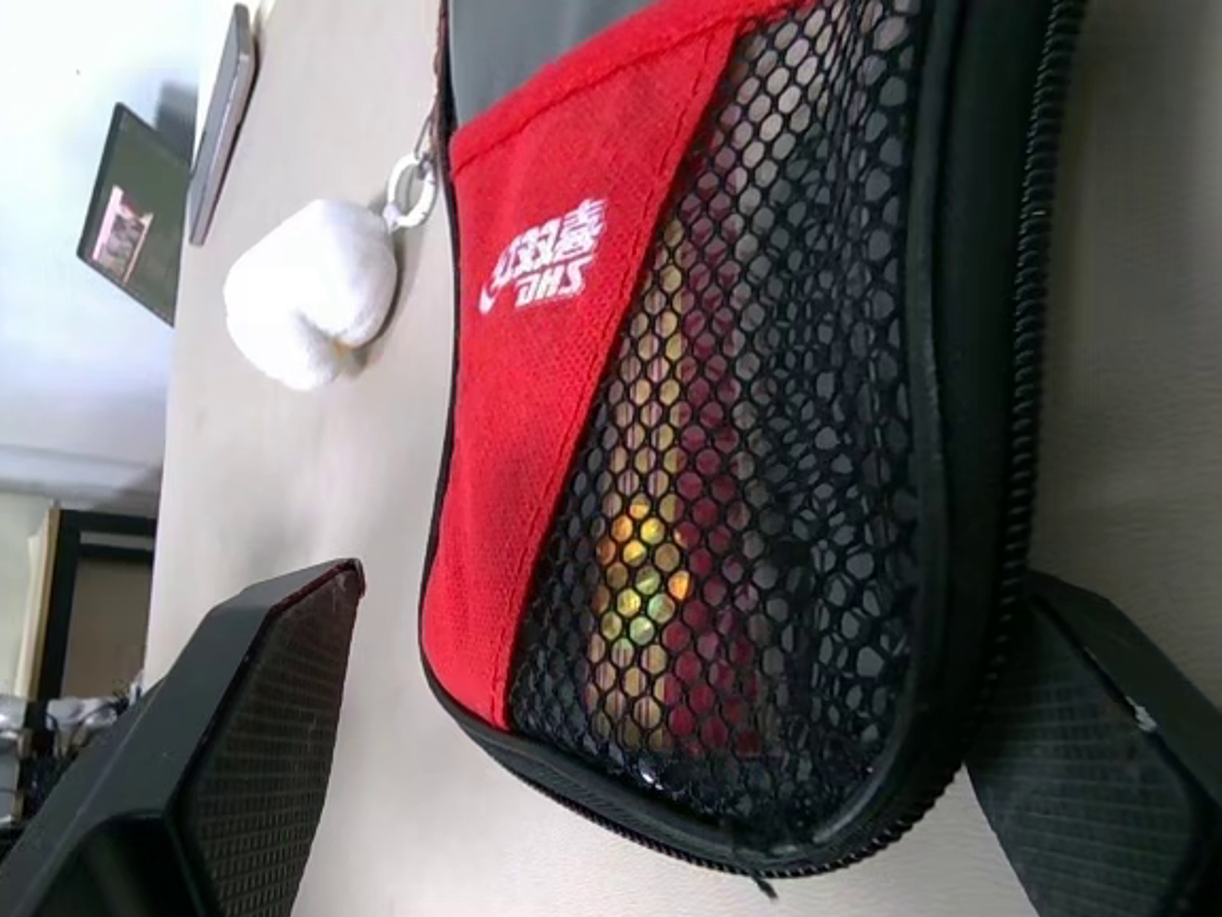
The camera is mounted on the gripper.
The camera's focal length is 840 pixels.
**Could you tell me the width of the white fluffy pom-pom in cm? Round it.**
~5 cm

